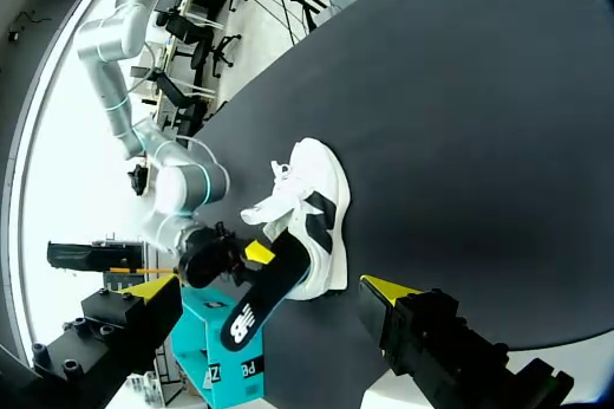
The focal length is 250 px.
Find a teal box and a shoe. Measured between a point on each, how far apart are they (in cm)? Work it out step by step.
Teal box: pixel (229, 380), depth ≈ 48.6 cm
Shoe: pixel (308, 202), depth ≈ 40.6 cm
Offset in the image plane ≈ 49.2 cm
Depth offset = 48.6 − 40.6 = 8.0 cm
Distance = √(offset in the image plane² + depth offset²) = √(49.2² + 8.0²) = 49.8 cm
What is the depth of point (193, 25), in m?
2.551
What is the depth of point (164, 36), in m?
3.420
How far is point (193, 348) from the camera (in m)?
0.804
